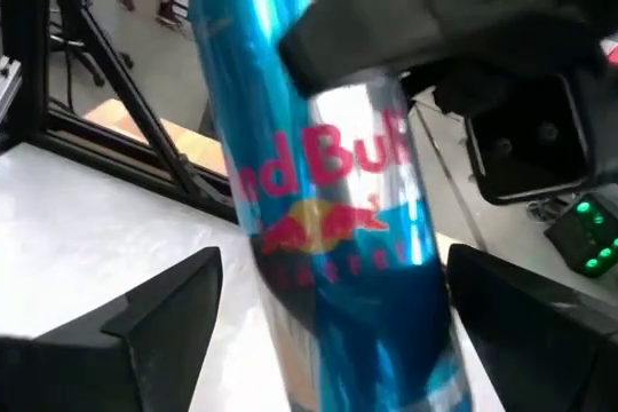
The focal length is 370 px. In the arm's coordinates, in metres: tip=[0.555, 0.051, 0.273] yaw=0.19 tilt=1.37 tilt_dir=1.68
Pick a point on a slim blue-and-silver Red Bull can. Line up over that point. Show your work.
Slim blue-and-silver Red Bull can: pixel (329, 190)
Spot straight below the gripper: (333, 269)
Offset right in the image ≈ -0.016 m
Offset up in the image ≈ -0.010 m (as if seen from straight overhead; perspective puts the point's pixel above the landing spot)
Image right, in the arm's axes = (cos(yaw), sin(yaw)) = (cos(0.19), sin(0.19)) = (0.982, 0.189)
Image up, in the arm's axes = (-sin(yaw), cos(yaw)) = (-0.189, 0.982)
Move = offset right · image right + offset up · image up = -0.016 · (0.982, 0.189) + (-0.010) · (-0.189, 0.982) = (-0.014, -0.013) m
Target = tip + move = (0.555, 0.051) + (-0.014, -0.013) = (0.541, 0.038) m
Length of the move = √((-0.014)² + (-0.013)²) = 0.019 m
Lined up before moving (within 0.02 m)? 0.019 < 0.02, so yes
